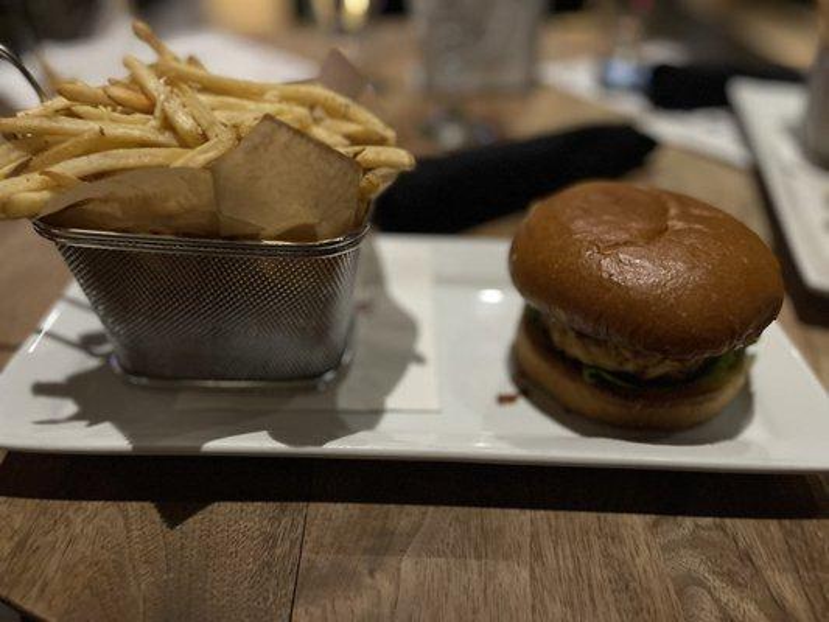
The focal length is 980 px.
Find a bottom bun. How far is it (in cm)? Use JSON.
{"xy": [619, 401], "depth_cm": 36.3}
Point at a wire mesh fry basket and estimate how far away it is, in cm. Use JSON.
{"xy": [218, 305], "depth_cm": 35.7}
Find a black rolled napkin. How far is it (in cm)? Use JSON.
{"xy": [506, 178], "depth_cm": 51.1}
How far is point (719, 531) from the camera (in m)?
0.335
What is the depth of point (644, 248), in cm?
35.9
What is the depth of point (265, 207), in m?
0.328
